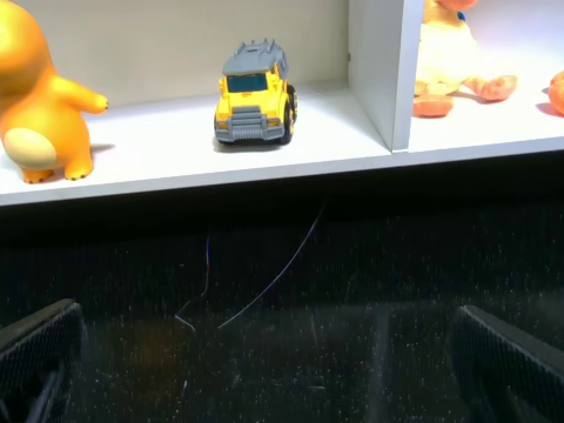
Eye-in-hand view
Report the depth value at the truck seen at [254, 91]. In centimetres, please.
30.1 cm

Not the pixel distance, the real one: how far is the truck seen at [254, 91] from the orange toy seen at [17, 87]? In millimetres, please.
174 mm

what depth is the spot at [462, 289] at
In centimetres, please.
31.2 cm

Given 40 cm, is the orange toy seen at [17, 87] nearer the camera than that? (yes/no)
yes

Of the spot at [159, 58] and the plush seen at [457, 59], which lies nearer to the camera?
the plush seen at [457, 59]

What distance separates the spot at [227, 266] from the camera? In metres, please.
0.351 m

